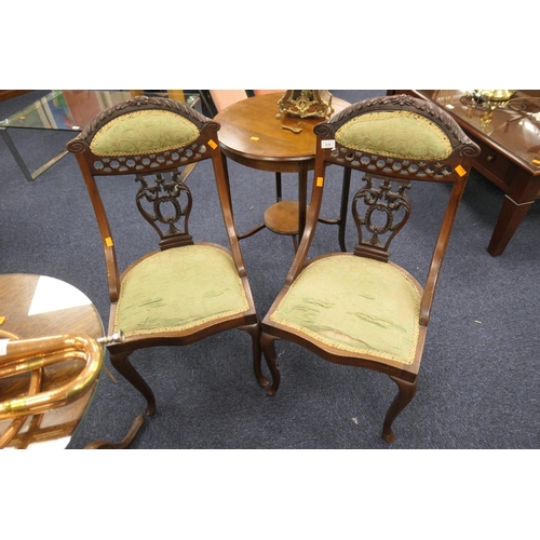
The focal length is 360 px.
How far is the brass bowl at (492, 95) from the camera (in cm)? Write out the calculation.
Edges: (474, 92), (516, 92)
Actual size ≈ 26.5 cm
Apparent size = 516 − 474 = 42 px
Depth = focal length × actual size / apparent size = 360 × 26.5 / 42 = 227.1 cm
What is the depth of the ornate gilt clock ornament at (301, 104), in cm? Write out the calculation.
Edges: (278, 103), (331, 104)
Actual size ≈ 26.0 cm
Apparent size = √((331 − 278)² + (104 − 103)²) = 53 px
Depth = focal length × actual size / apparent size = 360 × 26.0 / 53 = 176.6 cm
